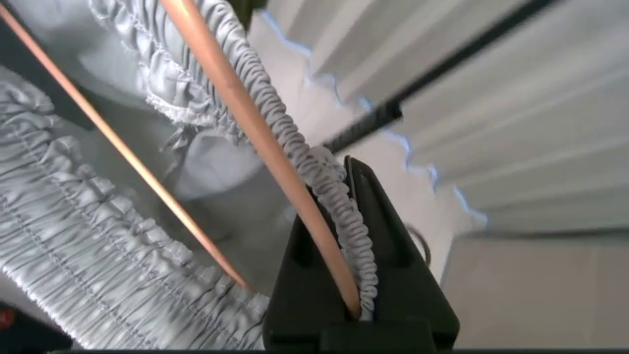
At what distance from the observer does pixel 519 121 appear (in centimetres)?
107.3

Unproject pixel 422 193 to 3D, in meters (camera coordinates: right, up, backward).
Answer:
(0.537, -0.070, -1.546)

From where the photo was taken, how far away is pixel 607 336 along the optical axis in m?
0.942

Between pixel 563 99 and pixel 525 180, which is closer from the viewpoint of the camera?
pixel 563 99

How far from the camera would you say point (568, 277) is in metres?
1.123

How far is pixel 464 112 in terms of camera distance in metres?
1.179

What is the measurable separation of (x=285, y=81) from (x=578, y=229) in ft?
4.425

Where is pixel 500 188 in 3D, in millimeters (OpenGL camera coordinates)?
(834, -41, -1391)

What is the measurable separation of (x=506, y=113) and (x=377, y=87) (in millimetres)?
485

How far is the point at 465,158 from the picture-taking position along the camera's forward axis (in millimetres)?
1364

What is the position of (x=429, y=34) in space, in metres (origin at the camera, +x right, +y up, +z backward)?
(0.378, 0.461, -1.005)

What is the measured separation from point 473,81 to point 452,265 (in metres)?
0.921

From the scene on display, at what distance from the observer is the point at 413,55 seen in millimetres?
1099

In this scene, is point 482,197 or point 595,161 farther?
point 482,197

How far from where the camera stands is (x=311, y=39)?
130.9 cm

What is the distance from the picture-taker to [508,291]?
1264 mm

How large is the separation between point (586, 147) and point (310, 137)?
0.954 metres

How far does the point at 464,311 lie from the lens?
1.355 metres

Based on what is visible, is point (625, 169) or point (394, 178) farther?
point (394, 178)

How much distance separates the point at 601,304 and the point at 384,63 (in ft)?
3.539

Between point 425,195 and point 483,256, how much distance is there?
37.7 centimetres
